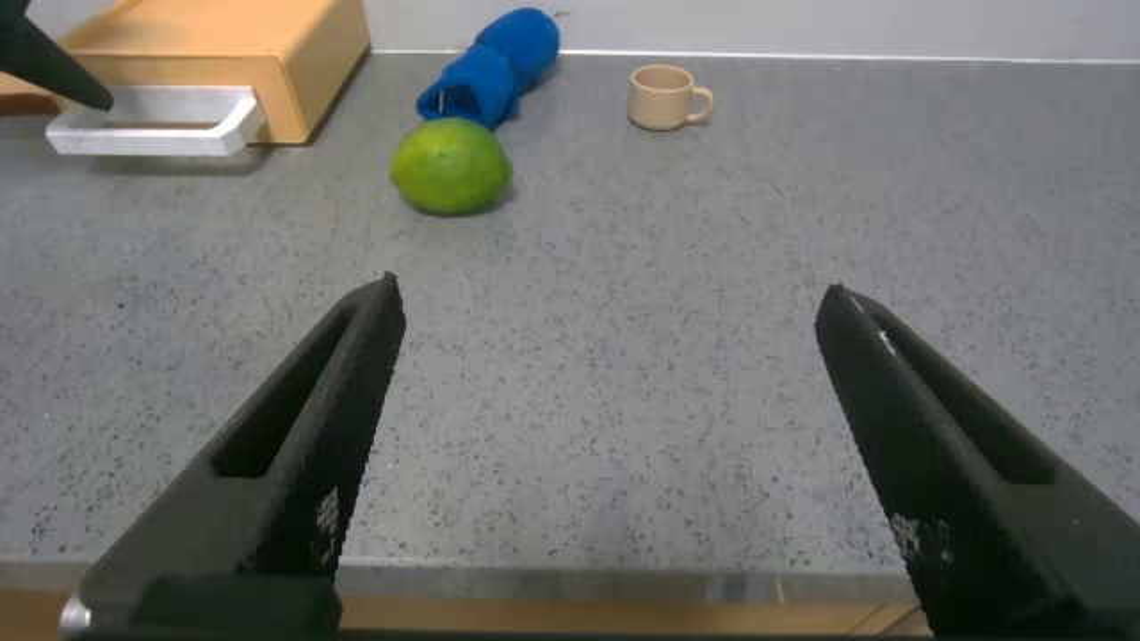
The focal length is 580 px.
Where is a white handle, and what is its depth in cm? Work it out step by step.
Location: (191, 107)
Opposite edges: (52, 121), (264, 121)
Apparent size = 264 − 52 = 212 px
Actual size ≈ 15.5 cm
Distance from the camera = focal length × actual size ÷ apparent size = 580 × 15.5 ÷ 212 = 42.4 cm
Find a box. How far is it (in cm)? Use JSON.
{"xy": [282, 47], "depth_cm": 45.3}
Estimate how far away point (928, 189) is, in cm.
45.4
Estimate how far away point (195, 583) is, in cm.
6.1
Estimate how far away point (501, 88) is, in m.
0.495
